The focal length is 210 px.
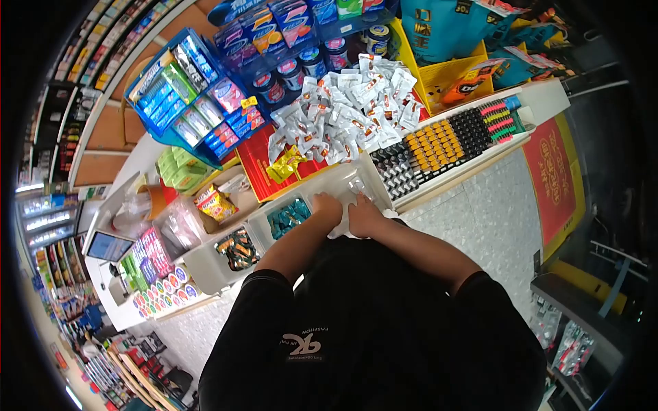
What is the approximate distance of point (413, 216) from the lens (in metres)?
1.311

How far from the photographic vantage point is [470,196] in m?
1.254

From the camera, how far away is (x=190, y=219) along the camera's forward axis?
0.458m

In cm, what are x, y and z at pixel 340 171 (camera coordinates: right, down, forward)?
(1.2, -14.0, 66.4)

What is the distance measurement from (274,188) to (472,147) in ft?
1.526

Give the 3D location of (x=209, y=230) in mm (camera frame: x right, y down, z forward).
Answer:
(-356, 43, 508)

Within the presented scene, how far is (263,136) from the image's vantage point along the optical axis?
1.416ft

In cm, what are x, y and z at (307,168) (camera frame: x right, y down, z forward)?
(-6.2, -9.9, 43.6)

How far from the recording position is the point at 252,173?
44.5 centimetres

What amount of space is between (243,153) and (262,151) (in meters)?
0.050

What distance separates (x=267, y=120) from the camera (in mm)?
410

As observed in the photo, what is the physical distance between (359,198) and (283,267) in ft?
0.986

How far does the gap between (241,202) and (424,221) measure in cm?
114.4

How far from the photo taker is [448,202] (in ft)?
4.194

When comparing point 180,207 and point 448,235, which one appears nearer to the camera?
point 180,207

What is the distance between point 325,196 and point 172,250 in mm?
523

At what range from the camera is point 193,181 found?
0.397 meters

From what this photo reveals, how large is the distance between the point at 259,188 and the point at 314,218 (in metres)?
0.142

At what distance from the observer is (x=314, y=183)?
65.8cm
